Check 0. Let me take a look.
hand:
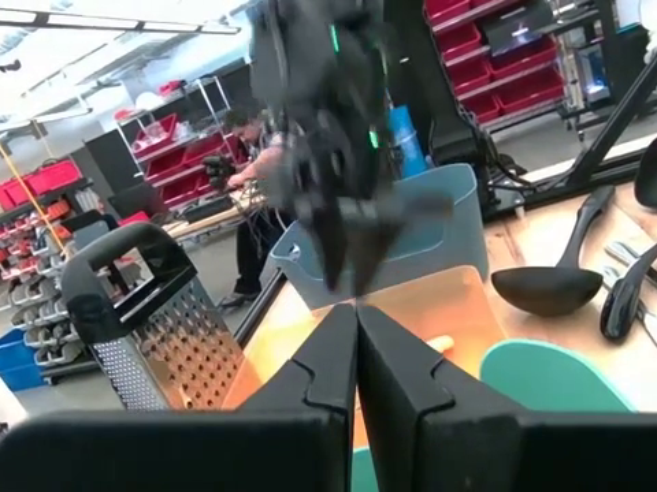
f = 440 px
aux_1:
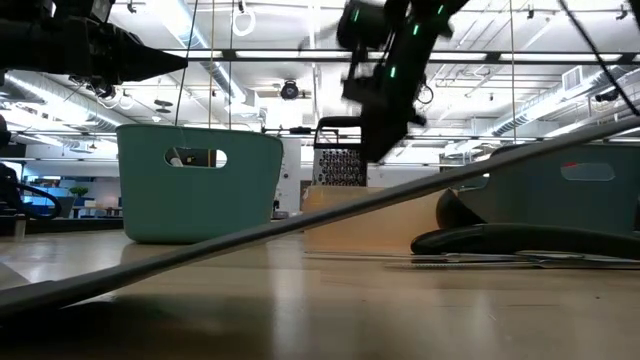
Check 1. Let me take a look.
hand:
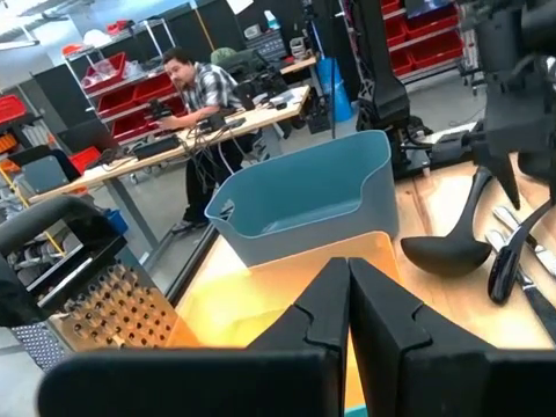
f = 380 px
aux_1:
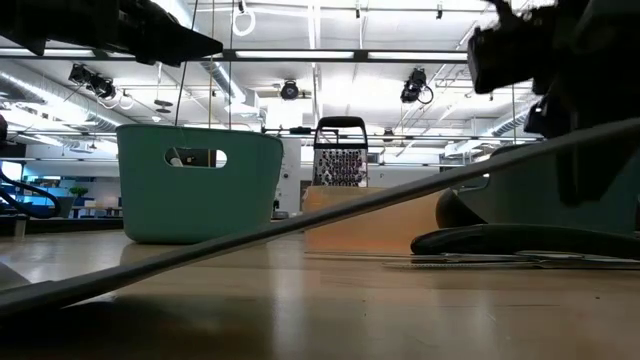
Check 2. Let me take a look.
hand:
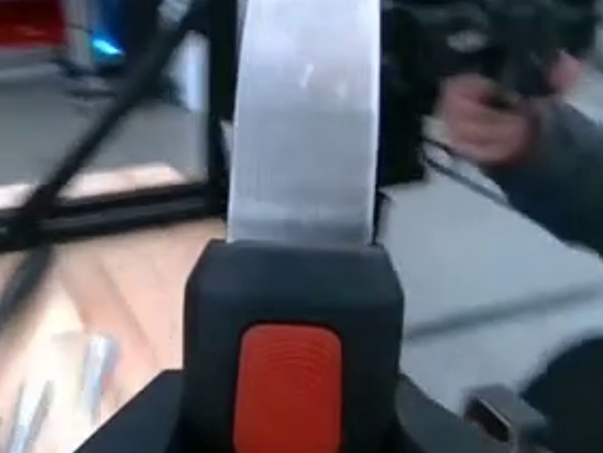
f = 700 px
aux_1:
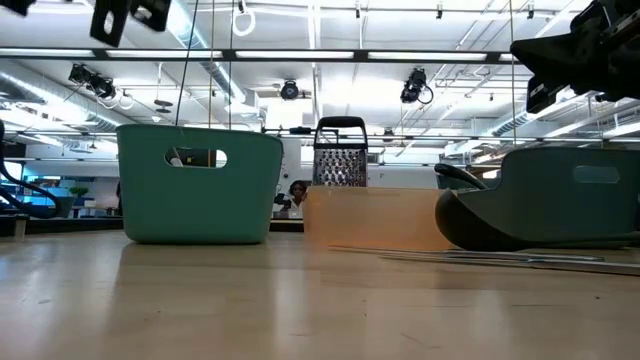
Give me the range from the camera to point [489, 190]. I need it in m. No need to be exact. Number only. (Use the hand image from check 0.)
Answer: 0.7
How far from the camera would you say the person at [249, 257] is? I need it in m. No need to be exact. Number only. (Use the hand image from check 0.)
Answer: 2.9
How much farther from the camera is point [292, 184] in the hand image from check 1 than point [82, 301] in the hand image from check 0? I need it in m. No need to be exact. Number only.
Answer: 0.3
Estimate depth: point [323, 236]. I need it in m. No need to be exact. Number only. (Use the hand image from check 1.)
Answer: 0.5
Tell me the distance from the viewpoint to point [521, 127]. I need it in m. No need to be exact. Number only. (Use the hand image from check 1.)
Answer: 0.3
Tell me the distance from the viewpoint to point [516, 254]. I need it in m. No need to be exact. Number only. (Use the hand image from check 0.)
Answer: 0.6
